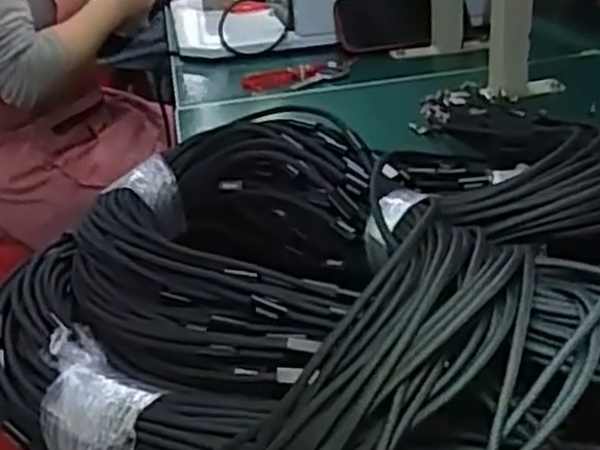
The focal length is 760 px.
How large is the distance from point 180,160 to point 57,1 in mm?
757

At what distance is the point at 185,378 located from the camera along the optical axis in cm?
36.5

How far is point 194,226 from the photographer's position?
1.557 ft

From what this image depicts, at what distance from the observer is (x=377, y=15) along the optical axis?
96.3 cm

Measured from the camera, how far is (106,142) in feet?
4.023

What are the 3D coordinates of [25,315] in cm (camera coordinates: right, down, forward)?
(-14.8, 4.9, 41.3)

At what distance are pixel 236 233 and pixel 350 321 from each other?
0.596 feet

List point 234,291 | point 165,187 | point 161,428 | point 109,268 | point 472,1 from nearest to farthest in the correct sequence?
point 161,428 → point 234,291 → point 109,268 → point 165,187 → point 472,1

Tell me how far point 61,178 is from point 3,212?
10.9 centimetres

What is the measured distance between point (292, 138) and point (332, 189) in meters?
0.056

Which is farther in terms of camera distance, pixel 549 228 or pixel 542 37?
pixel 542 37

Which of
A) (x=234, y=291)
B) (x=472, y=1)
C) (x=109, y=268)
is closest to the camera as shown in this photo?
(x=234, y=291)

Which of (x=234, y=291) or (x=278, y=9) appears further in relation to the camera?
(x=278, y=9)

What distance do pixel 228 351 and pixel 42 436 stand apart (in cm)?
10.3

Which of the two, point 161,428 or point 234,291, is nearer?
point 161,428

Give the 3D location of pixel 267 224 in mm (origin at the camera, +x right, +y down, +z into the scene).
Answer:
(-19, 0, 452)

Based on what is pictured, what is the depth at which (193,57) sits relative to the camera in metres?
0.983

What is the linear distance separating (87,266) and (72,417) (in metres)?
0.090

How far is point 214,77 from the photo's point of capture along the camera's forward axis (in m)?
0.977

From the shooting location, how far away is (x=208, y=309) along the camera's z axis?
0.375 m

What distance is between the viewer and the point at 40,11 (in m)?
1.116

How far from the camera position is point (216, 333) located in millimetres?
364

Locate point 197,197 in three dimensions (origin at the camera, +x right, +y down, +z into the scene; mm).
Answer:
(-63, -17, 471)
